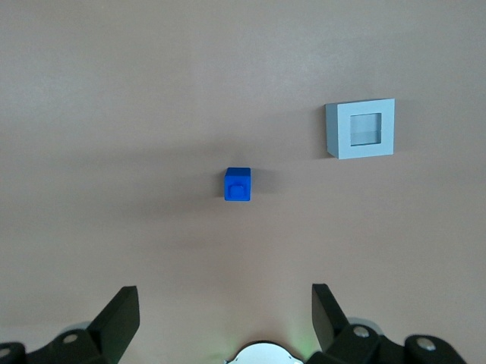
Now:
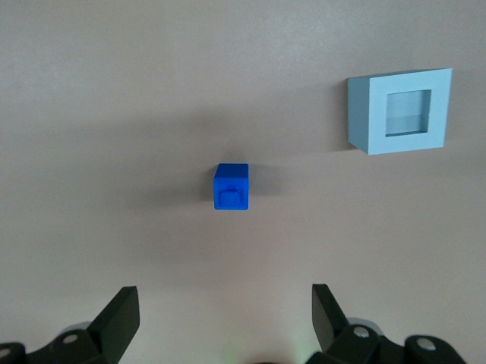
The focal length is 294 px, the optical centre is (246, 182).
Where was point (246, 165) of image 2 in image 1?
[249, 169]
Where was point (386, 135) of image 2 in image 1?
[351, 145]
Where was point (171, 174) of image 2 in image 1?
[191, 175]
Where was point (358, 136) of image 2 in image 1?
[332, 146]
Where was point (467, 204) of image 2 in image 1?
[423, 202]
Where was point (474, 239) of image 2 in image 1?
[431, 231]
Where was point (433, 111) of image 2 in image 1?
[384, 128]
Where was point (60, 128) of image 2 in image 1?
[108, 138]
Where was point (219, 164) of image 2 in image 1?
[228, 168]
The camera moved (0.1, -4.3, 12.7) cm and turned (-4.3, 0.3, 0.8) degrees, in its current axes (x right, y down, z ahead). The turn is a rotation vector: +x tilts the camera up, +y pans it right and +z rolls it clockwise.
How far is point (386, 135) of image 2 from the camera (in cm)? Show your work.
In image 1: (351, 145)
Lens distortion: small
Without the rotation = (351, 145) rotated by (4.3, -0.3, -0.8) degrees = (350, 121)
Shift in x = 350 − 386 = -36 px
Pixels from centre = 350 − 246 = 104 px
Depth = (focal length × move right − pixels from centre × move ahead) / shift = (294 × 0.1 − 104 × 12.7) / (-36) = (29.4 − 1320.8) / (-36) = -1291.4 / (-36) = 35.9 cm
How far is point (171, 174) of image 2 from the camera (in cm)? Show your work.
In image 1: (191, 175)
Lens distortion: small
Without the rotation = (191, 175) rotated by (4.3, -0.3, -0.8) degrees = (189, 154)
Shift in y = 154 − 174 = -20 px
Pixels from centre = 154 − 182 = -28 px
Depth = (focal length × move down − pixels from centre × move ahead) / shift = (294 × (-4.3) − (-28) × 12.7) / (-20) = (-1264.2 − (-355.6)) / (-20) = -908.6 / (-20) = 45.4 cm
